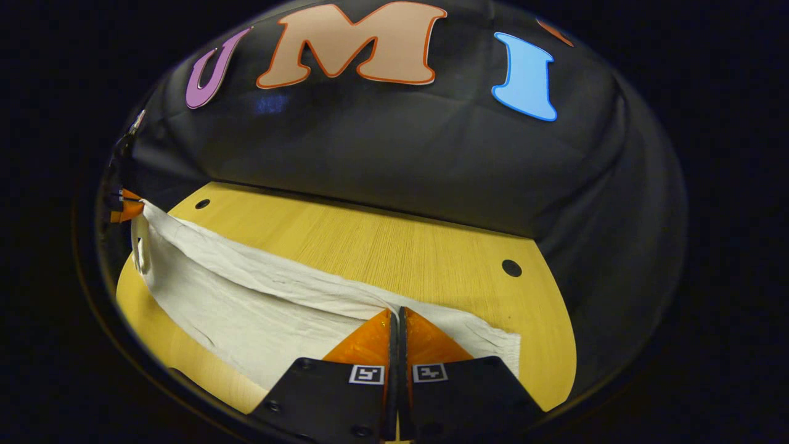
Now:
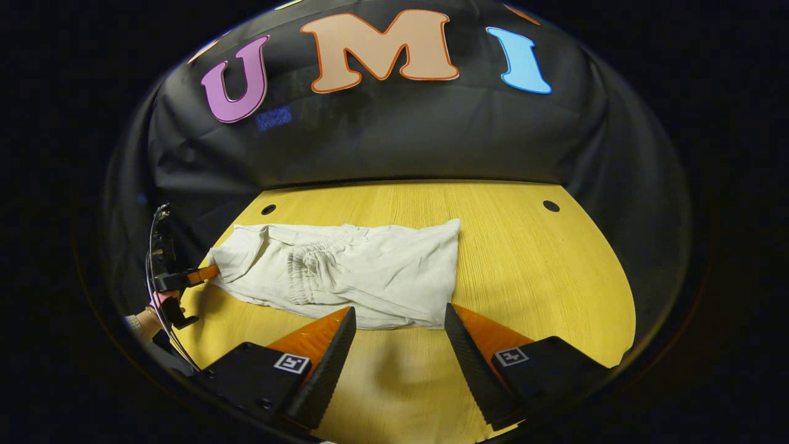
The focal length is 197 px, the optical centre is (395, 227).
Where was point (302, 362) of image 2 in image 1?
on the gripper
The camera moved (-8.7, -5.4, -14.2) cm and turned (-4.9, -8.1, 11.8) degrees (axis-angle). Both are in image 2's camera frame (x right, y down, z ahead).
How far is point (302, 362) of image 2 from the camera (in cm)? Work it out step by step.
In image 1: it moves with the camera, so can't triangulate
Depth ≈ 6.4 cm
